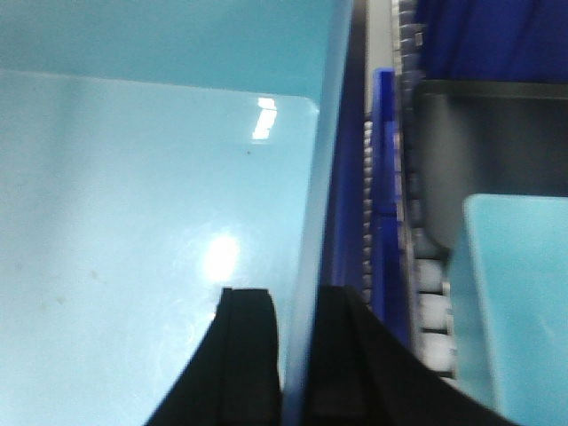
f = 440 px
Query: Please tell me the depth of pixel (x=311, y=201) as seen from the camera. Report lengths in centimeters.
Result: 12.5
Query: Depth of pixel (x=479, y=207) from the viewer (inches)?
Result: 11.6
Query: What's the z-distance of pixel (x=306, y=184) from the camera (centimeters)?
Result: 23.4
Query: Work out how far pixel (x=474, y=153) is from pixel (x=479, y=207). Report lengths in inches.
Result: 7.5
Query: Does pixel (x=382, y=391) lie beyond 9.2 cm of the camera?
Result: No
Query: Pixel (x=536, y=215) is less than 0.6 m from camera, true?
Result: Yes
